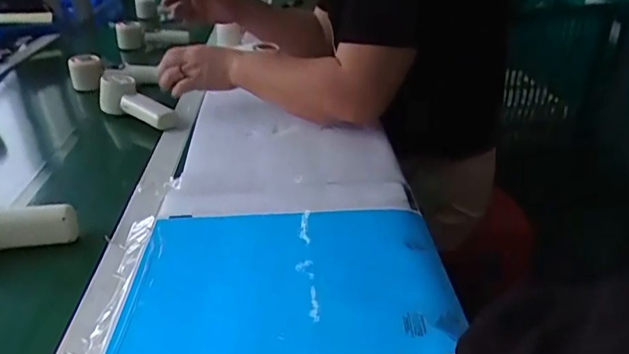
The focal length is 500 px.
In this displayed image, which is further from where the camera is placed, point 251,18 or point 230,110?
point 251,18

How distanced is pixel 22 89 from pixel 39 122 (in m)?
0.12

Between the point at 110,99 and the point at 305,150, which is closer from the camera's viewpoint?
the point at 305,150

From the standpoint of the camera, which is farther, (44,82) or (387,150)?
(44,82)

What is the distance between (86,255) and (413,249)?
0.34 m

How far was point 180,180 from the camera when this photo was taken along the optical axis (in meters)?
0.62

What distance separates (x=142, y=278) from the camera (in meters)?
0.46

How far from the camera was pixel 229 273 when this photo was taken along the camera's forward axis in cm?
56.8

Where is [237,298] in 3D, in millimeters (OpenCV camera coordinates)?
(-88, 139, 574)

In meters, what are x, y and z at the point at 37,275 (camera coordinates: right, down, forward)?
(-0.289, 0.103, 0.520)

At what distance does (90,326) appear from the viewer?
1.402ft

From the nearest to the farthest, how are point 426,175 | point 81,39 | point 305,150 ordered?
point 305,150 < point 426,175 < point 81,39

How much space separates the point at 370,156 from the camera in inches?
25.06

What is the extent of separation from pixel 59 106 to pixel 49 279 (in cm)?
116.2

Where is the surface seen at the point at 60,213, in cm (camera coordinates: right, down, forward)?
(-26.3, 3.8, 51.6)

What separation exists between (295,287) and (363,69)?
32.0 centimetres

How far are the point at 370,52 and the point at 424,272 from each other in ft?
1.00

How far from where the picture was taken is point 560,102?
1535mm

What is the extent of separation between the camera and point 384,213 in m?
0.55

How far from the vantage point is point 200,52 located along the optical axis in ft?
2.49

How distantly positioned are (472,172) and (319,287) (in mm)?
503

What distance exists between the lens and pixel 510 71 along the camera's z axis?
1504 mm

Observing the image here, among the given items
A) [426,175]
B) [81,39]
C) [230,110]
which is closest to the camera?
[230,110]
